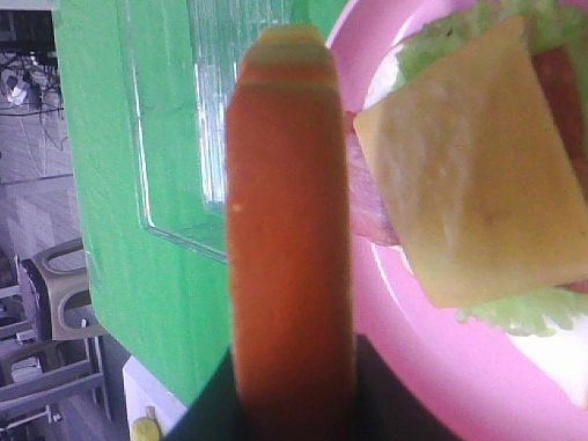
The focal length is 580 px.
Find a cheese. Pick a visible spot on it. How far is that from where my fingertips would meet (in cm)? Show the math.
Where the fingertips would meet: at (311, 426), depth ≈ 11.6 cm
Cheese: at (463, 147), depth ≈ 20.4 cm
Ahead = object depth - fingertip depth = 20.4 - 11.6 = 8.8 cm
Right of the fingertips ≈ 5.7 cm
Down from the fingertips ≈ -6.8 cm
Distance = sqrt(ahead^2 + right^2 + down^2) = sqrt(8.8^2 + 5.7^2 + (-6.8)^2) = 12.5 cm
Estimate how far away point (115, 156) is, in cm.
57.0
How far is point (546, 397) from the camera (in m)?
0.222
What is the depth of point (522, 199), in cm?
18.5
